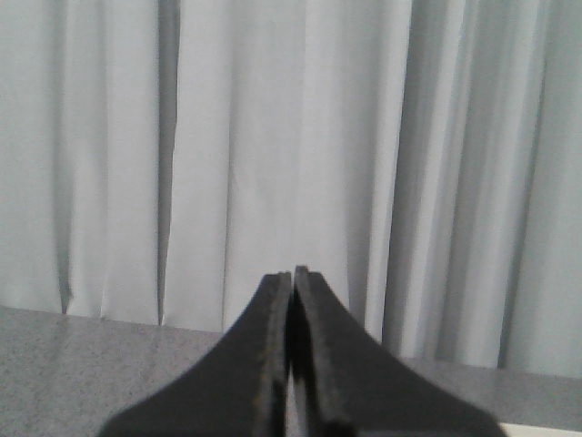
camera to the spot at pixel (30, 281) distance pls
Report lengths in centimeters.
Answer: 65.5 centimeters.
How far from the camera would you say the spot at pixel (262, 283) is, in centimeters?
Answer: 11.6 centimeters.
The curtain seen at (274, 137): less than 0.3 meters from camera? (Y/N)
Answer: N.
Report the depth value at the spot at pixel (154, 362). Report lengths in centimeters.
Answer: 52.4 centimeters.
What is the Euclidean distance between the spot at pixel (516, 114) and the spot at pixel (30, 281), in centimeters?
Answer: 73.6 centimeters.
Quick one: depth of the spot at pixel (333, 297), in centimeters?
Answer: 10.4 centimeters.
